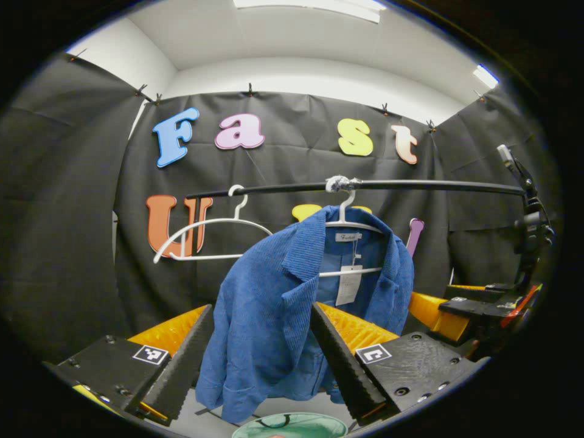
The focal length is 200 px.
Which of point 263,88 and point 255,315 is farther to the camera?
point 263,88

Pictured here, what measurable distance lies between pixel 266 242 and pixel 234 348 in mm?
211

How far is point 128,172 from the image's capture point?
631mm

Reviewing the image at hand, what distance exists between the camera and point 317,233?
275 mm

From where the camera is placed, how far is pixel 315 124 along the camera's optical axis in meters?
0.826

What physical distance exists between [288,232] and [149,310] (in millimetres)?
864

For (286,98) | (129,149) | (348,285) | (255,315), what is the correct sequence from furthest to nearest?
(286,98) → (129,149) → (348,285) → (255,315)

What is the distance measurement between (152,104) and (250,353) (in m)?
1.314

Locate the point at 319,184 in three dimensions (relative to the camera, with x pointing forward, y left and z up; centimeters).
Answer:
(34.2, -5.1, 7.1)

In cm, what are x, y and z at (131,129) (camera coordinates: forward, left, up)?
(62.0, 77.5, 52.9)

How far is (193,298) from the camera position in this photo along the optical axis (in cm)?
66.4

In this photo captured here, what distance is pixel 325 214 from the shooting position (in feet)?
0.961

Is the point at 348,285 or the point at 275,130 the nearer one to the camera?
the point at 348,285

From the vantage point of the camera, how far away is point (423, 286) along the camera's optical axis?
0.716 meters

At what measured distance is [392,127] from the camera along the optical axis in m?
0.849

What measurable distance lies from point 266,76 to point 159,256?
1608 mm

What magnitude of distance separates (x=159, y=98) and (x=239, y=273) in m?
1.228

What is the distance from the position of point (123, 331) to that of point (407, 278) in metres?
1.127

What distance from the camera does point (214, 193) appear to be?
467mm

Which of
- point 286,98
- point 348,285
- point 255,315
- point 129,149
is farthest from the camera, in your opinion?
point 286,98

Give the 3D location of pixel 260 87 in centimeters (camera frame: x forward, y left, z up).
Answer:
(86.8, 14.8, 85.9)

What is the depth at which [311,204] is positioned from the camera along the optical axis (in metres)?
0.772

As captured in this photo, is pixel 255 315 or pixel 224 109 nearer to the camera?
pixel 255 315
